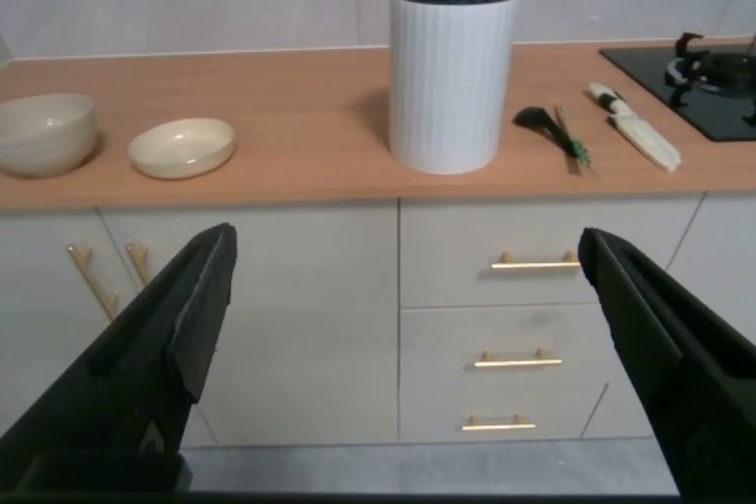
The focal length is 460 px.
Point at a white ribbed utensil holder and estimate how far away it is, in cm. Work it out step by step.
Position in the image: (452, 81)
Edge pixels: (391, 87), (506, 87)
Span in the image = 506 - 391 = 115 px
Actual span ≈ 13.1 cm
Distance from the camera = focal length · actual span / span in the image = 460 · 13.1 / 115 = 52.4 cm
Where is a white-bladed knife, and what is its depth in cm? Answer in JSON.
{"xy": [637, 126], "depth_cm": 62.9}
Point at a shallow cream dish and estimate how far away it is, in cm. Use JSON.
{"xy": [182, 147], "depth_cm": 62.6}
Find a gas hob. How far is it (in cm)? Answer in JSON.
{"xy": [730, 84], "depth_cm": 73.3}
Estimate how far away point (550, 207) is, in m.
0.581
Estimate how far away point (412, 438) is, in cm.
96.8
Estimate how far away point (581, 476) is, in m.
1.013
